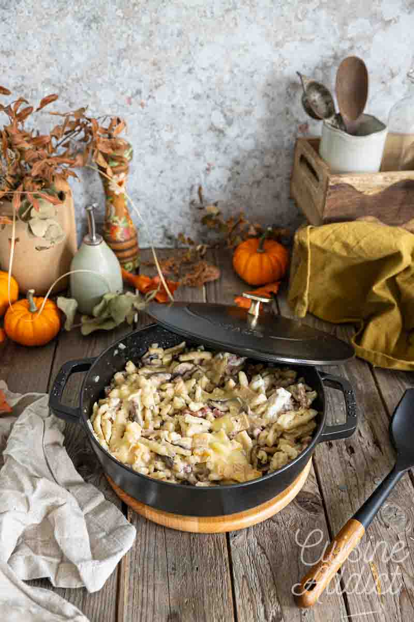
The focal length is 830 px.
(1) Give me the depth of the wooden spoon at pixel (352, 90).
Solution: 1.34 metres
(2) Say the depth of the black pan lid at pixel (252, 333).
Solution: 1.09 metres
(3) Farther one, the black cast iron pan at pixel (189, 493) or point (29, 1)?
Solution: point (29, 1)
